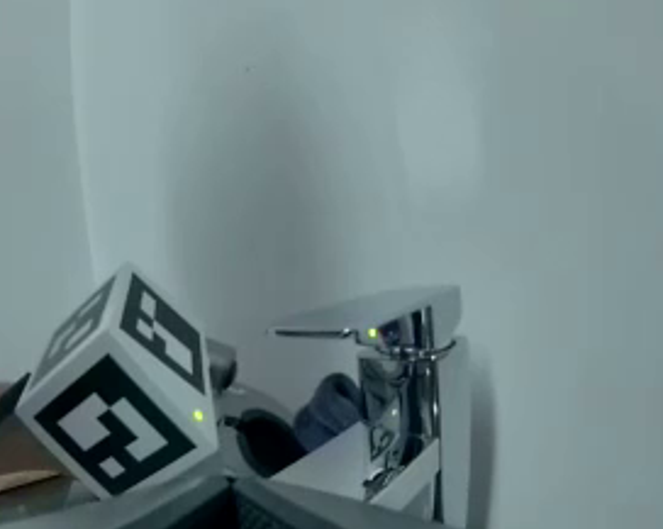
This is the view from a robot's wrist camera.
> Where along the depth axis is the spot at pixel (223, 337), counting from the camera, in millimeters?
348 mm
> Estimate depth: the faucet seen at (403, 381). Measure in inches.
6.3 in
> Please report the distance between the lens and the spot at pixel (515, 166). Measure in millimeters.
208 mm
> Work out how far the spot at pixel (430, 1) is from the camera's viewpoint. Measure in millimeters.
223 mm
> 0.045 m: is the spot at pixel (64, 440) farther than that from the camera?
Yes
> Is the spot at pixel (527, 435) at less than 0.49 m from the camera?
Yes
